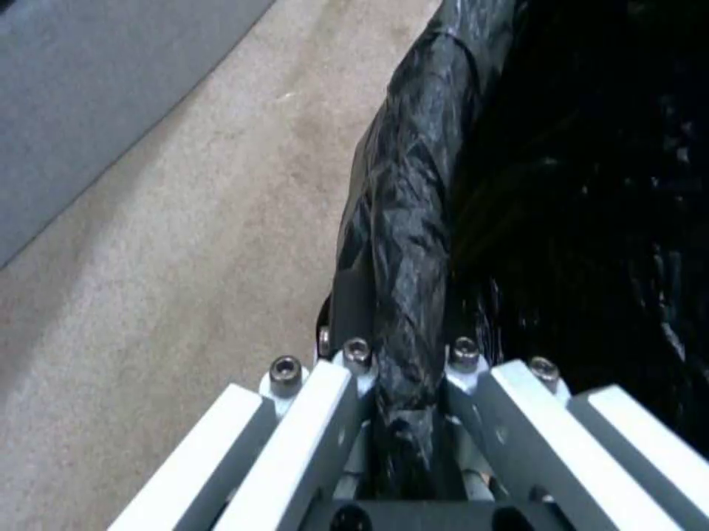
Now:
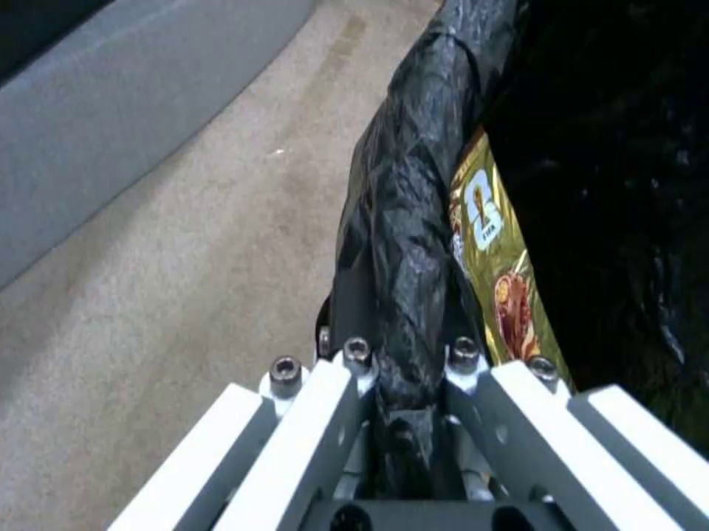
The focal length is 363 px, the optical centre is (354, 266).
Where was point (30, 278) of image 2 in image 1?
[38, 248]
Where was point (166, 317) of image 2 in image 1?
[178, 278]
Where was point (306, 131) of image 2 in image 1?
[316, 71]
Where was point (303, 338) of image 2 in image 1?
[322, 290]
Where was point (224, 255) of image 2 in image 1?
[235, 209]
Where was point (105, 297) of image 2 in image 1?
[114, 262]
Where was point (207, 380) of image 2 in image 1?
[224, 341]
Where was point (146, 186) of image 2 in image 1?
[150, 143]
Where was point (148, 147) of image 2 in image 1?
[148, 101]
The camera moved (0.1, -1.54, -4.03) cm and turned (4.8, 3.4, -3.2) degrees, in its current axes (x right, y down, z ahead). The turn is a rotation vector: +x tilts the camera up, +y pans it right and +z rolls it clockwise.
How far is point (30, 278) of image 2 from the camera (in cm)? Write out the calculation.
Match in image 1: (38, 248)
Lens distortion: small
Corrected for the turn = (38, 248) rotated by (-4.8, -3.4, 3.2) degrees = (0, 259)
Parallax in x = 0 − 30 = -30 px
Pixels from centre = 0 − 354 = -354 px
Depth = (focal length × move right − pixels from centre × move ahead) / parallax = (363 × 0.1 − (-354) × (-4.03)) / (-30) = (36.3 − 1426.62) / (-30) = -1390.32 / (-30) = 46.3 cm
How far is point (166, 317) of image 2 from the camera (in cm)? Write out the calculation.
Match in image 1: (178, 278)
Lens distortion: small, but non-square pixels can throw off triangulation
Estimated depth ≈ 46.6 cm
